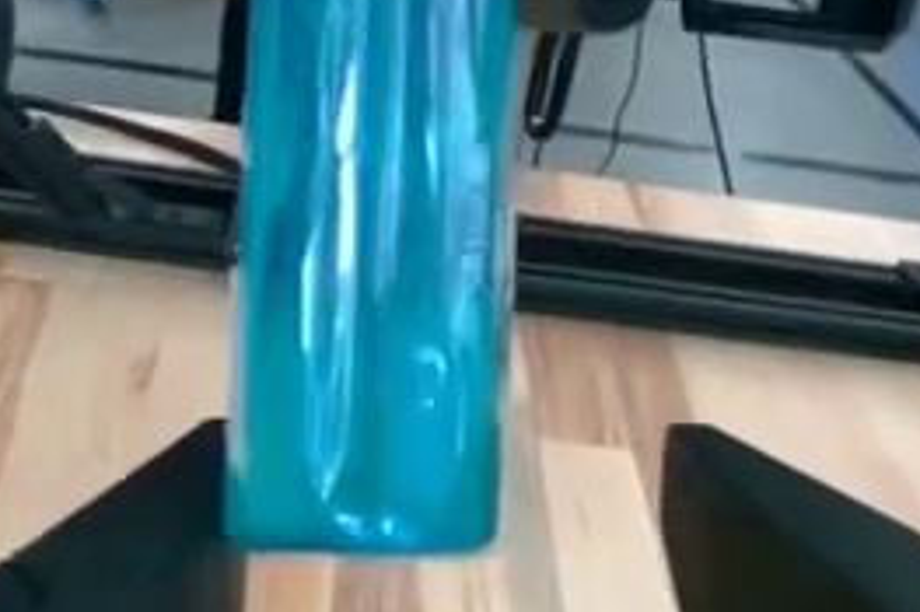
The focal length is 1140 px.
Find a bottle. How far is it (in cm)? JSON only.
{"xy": [376, 183], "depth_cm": 8.0}
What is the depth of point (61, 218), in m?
0.586
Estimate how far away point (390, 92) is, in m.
0.082
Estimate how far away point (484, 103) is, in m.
0.083
